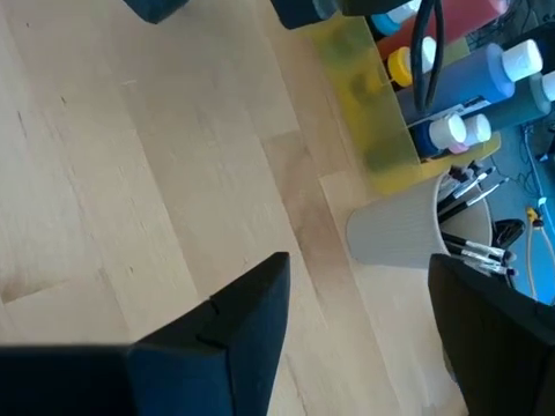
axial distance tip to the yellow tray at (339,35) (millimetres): 290
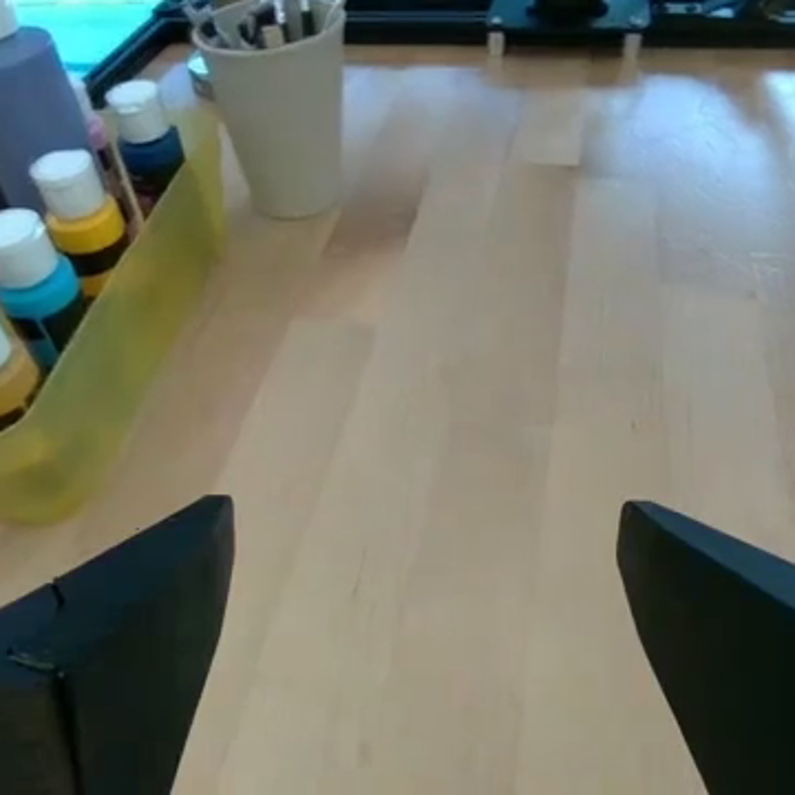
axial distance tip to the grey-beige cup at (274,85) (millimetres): 317
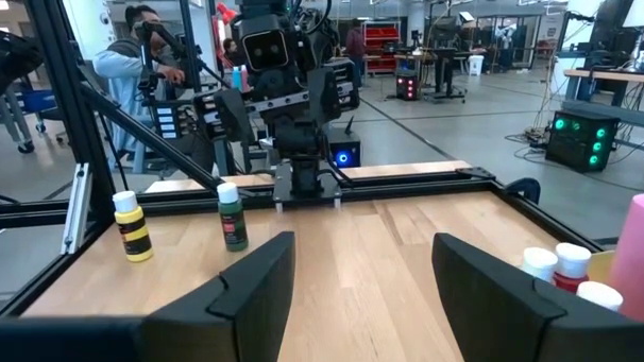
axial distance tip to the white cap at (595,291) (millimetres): 120
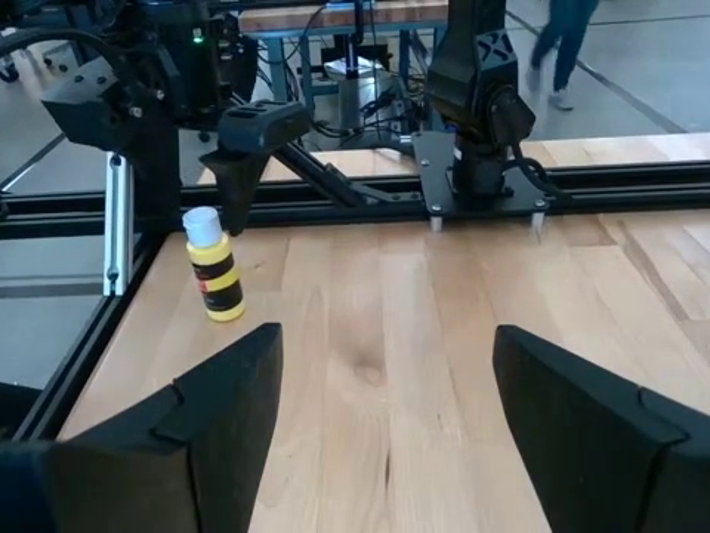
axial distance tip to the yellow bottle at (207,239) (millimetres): 260
